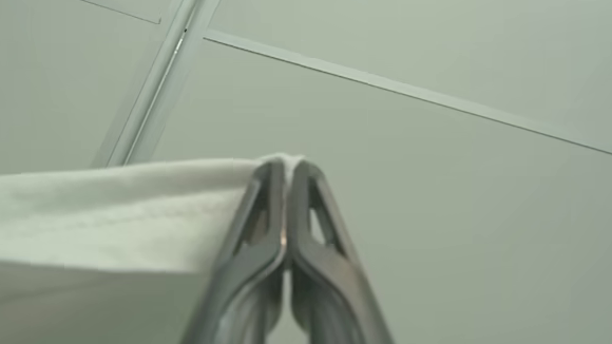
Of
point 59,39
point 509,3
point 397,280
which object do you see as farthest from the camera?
point 509,3

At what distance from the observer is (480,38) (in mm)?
840

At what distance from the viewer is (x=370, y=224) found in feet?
2.400

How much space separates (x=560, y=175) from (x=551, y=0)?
0.317 meters

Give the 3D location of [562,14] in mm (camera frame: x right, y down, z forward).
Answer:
(434, -267, 862)

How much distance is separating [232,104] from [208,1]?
19.2 centimetres

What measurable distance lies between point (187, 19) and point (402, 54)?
1.147 feet

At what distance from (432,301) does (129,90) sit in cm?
52.6

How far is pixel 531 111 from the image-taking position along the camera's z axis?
2.635 ft

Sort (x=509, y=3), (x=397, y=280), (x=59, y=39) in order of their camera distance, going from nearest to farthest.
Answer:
(x=397, y=280) → (x=59, y=39) → (x=509, y=3)

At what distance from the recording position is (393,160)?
0.764 metres

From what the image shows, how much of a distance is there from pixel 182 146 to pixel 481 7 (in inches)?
21.38

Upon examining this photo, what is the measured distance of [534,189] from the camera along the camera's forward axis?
30.00 inches

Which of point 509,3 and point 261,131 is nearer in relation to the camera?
point 261,131

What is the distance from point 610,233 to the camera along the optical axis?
2.449ft

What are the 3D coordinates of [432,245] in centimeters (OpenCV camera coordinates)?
(17.5, 10.1, 72.8)

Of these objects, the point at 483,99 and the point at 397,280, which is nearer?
the point at 397,280

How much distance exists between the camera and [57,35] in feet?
2.555

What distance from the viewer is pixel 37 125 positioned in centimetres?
73.3

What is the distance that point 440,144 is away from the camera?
0.777 meters

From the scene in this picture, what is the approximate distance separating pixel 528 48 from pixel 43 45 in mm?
766

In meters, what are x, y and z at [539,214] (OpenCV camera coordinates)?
(0.335, 0.060, 0.750)

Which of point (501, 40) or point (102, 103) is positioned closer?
point (102, 103)
